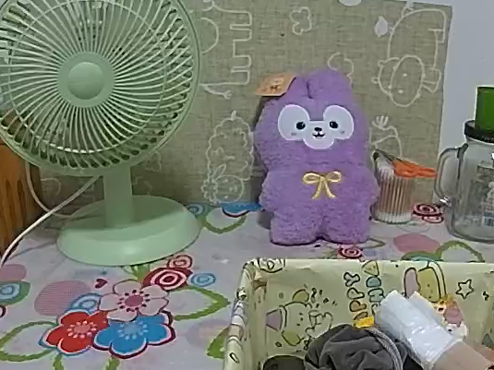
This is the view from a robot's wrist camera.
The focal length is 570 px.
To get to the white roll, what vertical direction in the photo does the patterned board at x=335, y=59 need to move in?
down
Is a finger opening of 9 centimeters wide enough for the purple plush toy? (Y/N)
N.
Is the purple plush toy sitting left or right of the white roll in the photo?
left
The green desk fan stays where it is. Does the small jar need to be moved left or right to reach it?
left
